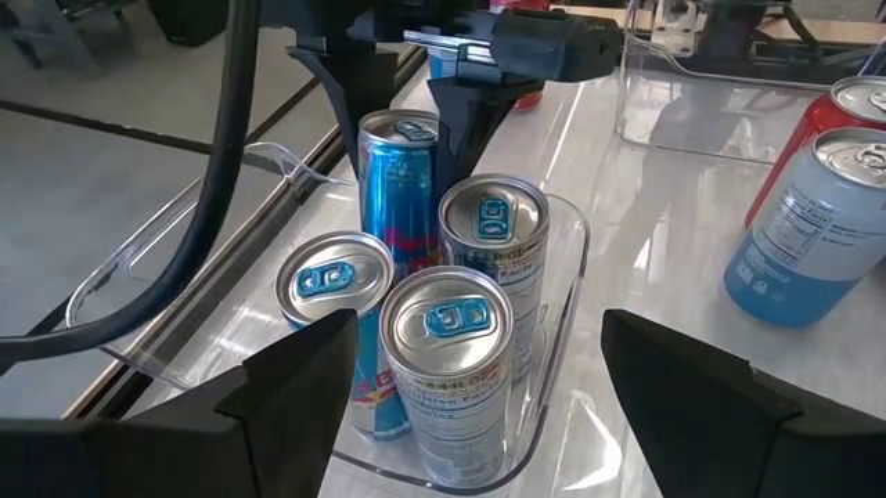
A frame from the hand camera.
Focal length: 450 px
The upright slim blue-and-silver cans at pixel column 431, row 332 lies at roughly 17.3 cm from the camera.
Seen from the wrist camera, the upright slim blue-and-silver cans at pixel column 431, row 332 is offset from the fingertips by 1.6 cm left.
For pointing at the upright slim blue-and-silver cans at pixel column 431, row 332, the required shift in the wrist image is down.
